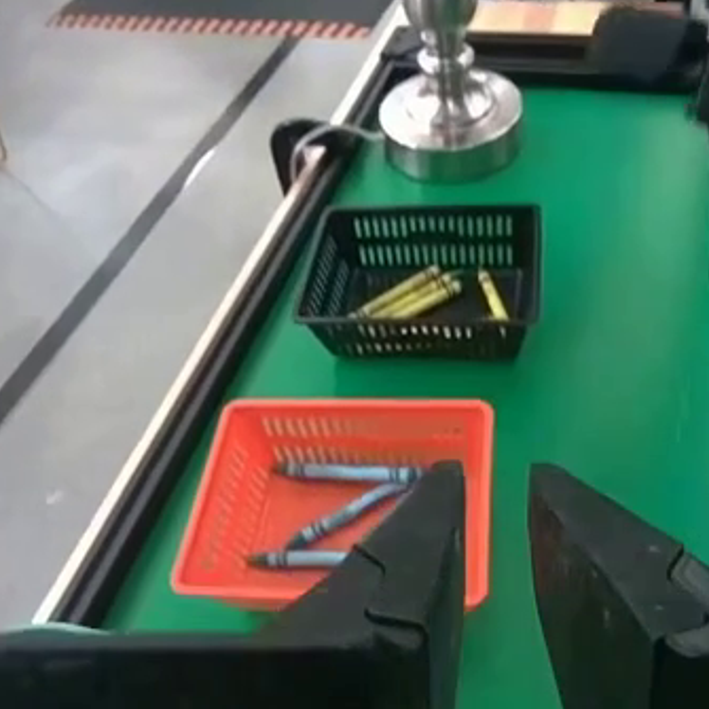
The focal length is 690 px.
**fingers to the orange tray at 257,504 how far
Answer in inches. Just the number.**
13

